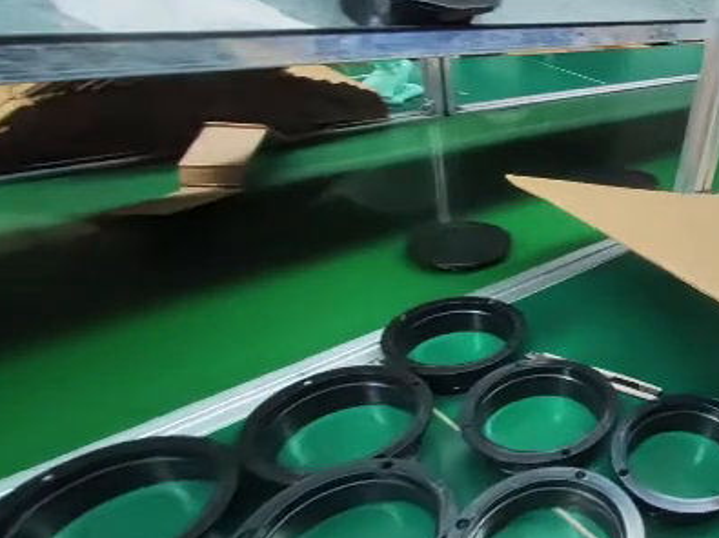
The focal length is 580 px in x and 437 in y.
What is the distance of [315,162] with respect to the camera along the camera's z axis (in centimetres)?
116.1

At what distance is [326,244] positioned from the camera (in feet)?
5.32

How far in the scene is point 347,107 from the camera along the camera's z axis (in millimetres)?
1163

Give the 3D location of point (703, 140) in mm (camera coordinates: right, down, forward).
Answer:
(389, -214, 665)

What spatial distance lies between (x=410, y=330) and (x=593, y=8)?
19.34 inches

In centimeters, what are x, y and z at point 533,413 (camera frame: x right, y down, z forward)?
(13.5, 17.5, 55.0)

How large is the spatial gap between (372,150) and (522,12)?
0.68 m

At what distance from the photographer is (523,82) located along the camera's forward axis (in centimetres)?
368.1

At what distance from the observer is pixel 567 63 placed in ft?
12.02

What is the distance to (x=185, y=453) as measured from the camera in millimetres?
530

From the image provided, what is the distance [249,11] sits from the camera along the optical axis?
46.6cm

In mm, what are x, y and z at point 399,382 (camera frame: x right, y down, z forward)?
(29, 120, 543)

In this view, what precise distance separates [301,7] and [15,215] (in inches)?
29.65

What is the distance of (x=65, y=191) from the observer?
1.11 m

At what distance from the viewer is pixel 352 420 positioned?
0.59 meters
